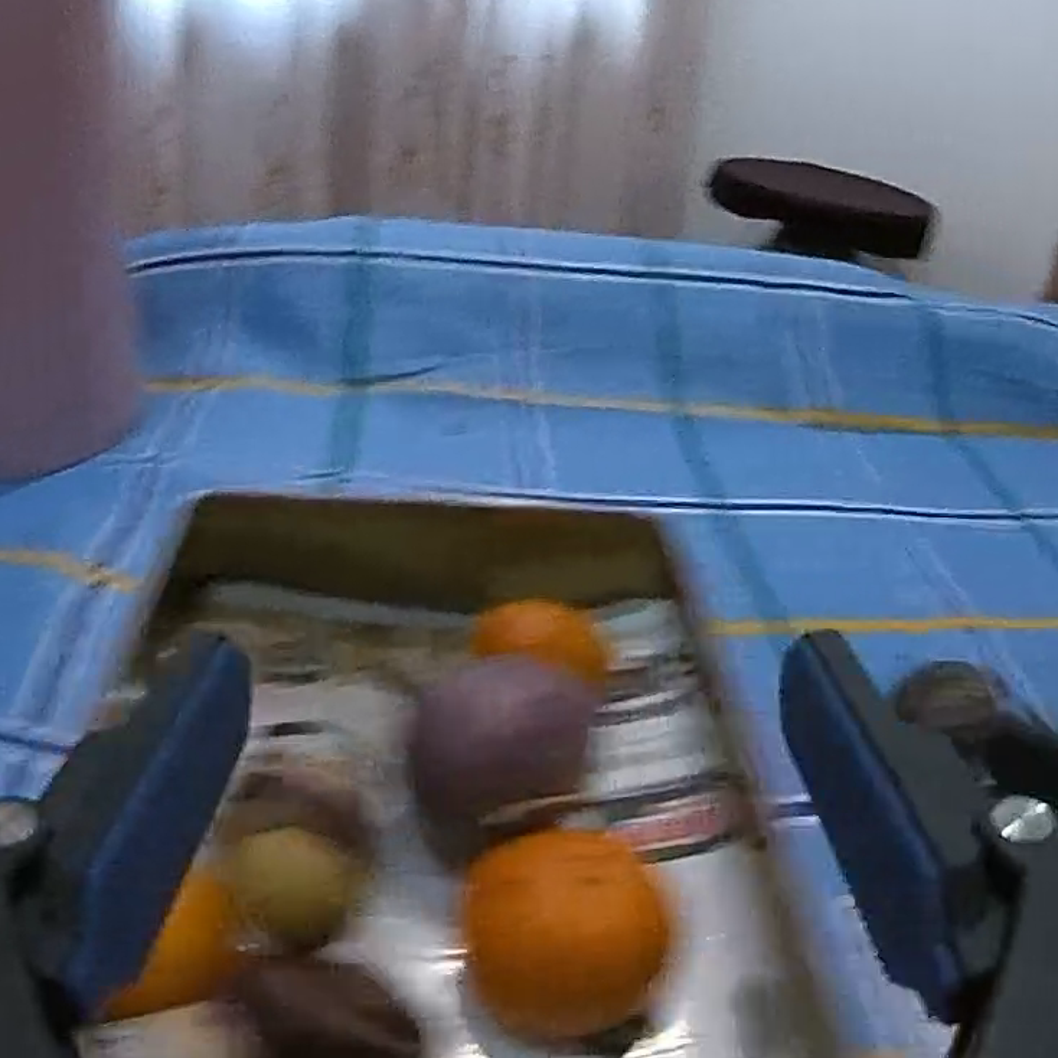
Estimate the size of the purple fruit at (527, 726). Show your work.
Physical size: about 4.6 cm
Opposite edges: (408, 768), (600, 701)
Size in pixels = sqrt((600 - 408)^2 + (768 - 701)^2) = 203 px
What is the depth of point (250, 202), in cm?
122.1
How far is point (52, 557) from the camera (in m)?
0.28
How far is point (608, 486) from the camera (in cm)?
36.3
